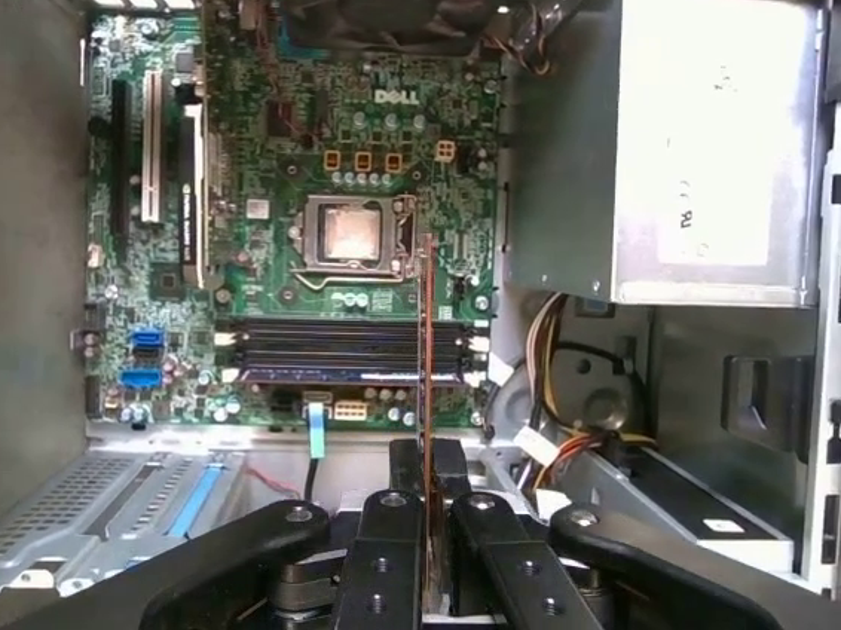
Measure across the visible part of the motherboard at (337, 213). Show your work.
Actual span ≈ 24.5 cm
Edges: (89, 207), (496, 218)
Span in the image = sqrt((496 - 89)^2 + (218 - 207)^2) = 407 px
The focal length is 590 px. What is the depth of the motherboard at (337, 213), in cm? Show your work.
Depth = focal length * actual span / span in the image = 590 * 24.5 / 407 = 35.5 cm
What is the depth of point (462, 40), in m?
0.284
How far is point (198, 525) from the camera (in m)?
0.271
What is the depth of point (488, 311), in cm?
36.4
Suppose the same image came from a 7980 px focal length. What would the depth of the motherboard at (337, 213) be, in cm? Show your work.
Depth = focal length * actual span / span in the image = 7980 * 24.5 / 407 = 480.4 cm
